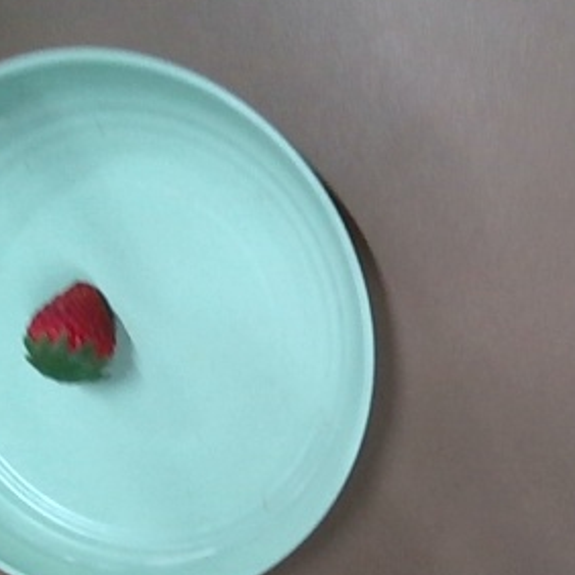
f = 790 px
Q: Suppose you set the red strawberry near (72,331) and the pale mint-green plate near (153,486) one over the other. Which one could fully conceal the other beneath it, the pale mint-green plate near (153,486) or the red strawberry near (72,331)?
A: the pale mint-green plate
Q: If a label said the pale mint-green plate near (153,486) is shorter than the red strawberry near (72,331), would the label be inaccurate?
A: yes
